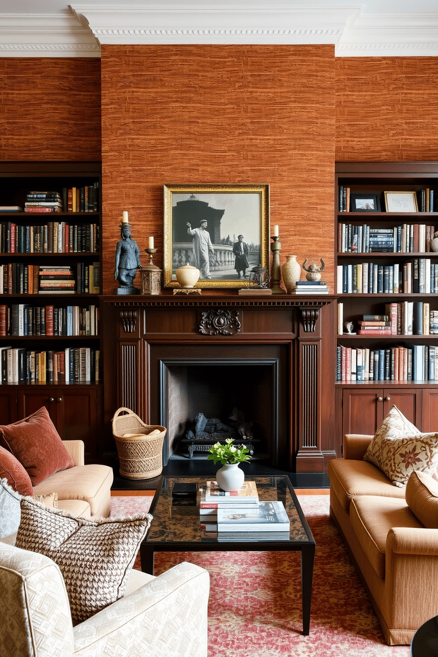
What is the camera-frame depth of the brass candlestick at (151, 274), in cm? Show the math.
Edge pixels: (150, 248), (150, 294)
Actual size across the line of sight ≈ 36.8 cm
Size in the image = 294 − 248 = 46 px
Focal length ≈ 490 px
Distance = focal length × actual size / size in the image = 490 × 36.8 / 46 = 392.0 cm
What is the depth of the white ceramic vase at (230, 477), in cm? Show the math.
Edge pixels: (230, 464), (230, 491)
Actual size across the line of sight ≈ 13.7 cm
Size in the image = 491 − 464 = 27 px
Distance = focal length × actual size / size in the image = 490 × 13.7 / 27 = 248.6 cm
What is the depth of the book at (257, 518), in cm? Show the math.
Edge pixels: (217, 517), (288, 516)
Actual size across the line of sight ≈ 30.9 cm
Size in the image = √((288 − 217)² + (517 − 516)²) = 71 px
Distance = focal length × actual size / size in the image = 490 × 30.9 / 71 = 213.3 cm
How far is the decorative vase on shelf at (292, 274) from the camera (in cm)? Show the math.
Edge pixels: (294, 254), (288, 293)
Actual size across the line of sight ≈ 31.0 cm
Size in the image = √((294 − 288)² + (293 − 254)²) = 39 px
Distance = focal length × actual size / size in the image = 490 × 31.0 / 39 = 389.5 cm
